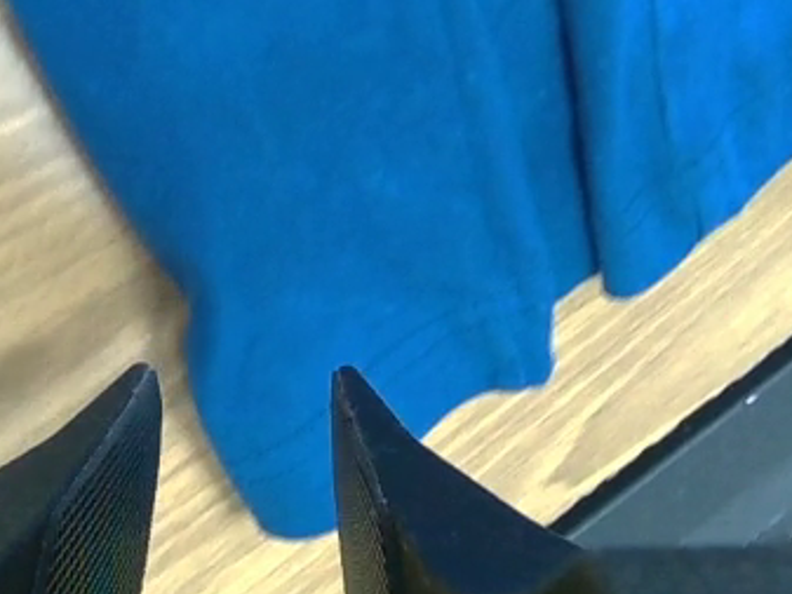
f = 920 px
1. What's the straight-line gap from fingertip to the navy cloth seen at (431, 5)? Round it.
The navy cloth seen at (431, 5) is 8 cm away.
